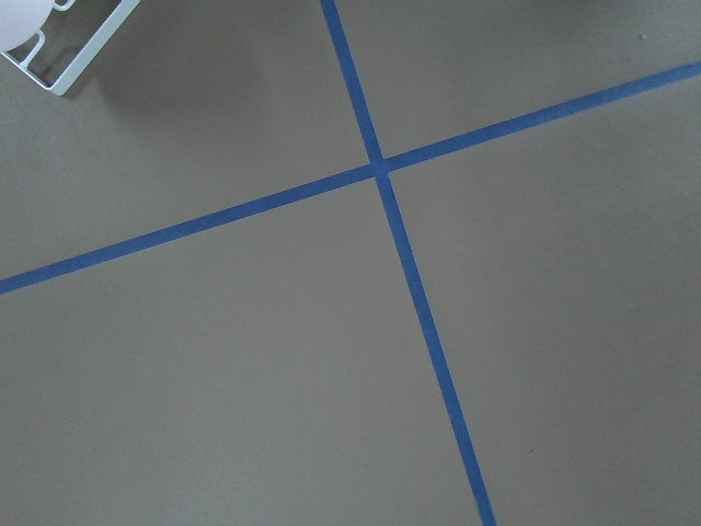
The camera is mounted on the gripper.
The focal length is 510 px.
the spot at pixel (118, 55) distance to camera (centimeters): 36.4
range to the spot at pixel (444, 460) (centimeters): 36.9
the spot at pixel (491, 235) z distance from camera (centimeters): 36.4
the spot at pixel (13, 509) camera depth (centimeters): 37.5
